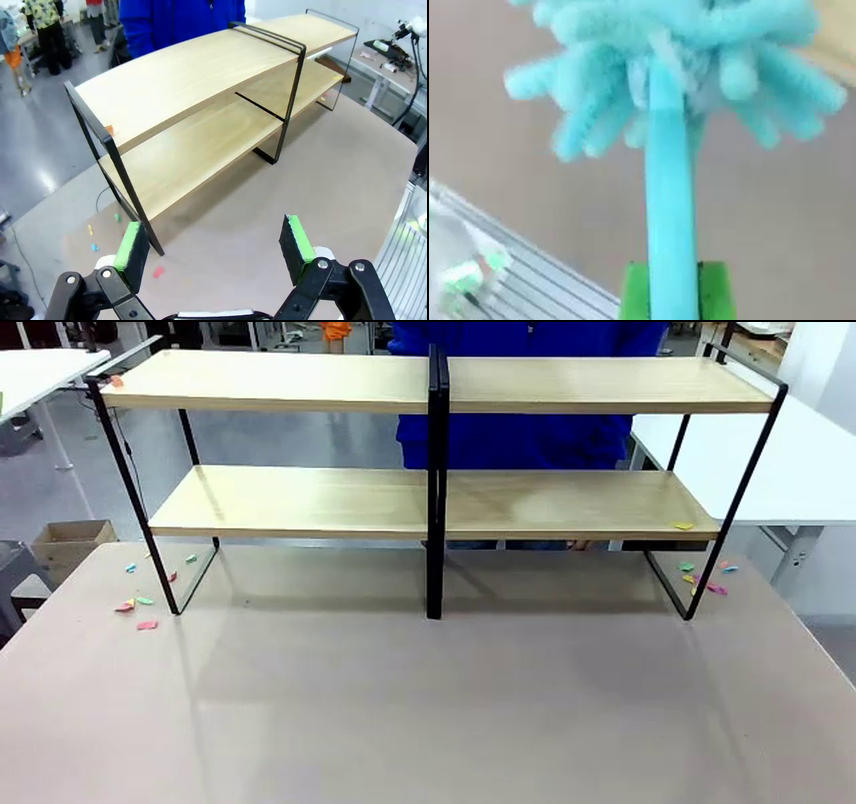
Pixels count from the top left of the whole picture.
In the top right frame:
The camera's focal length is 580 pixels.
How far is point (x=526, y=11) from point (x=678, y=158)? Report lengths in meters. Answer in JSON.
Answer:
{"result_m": 0.767}
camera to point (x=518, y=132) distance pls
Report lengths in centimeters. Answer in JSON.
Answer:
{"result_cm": 84.6}
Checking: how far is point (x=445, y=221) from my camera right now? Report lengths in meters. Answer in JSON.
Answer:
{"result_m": 1.059}
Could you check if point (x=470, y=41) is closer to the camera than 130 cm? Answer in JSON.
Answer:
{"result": true}
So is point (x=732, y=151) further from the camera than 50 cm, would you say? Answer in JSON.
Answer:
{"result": true}
